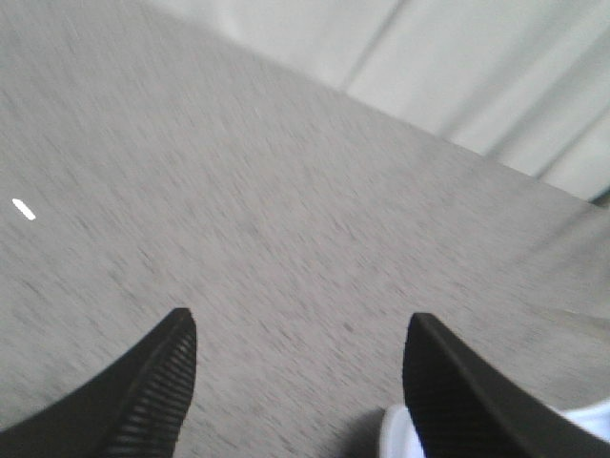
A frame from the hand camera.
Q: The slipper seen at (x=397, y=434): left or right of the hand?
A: right
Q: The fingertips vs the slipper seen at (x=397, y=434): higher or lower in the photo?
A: higher
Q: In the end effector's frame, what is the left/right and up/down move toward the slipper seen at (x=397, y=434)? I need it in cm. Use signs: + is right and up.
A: (4.3, -9.9)
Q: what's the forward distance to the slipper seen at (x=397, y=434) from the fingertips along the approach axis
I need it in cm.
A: 6.8
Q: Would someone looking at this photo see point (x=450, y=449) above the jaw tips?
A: no
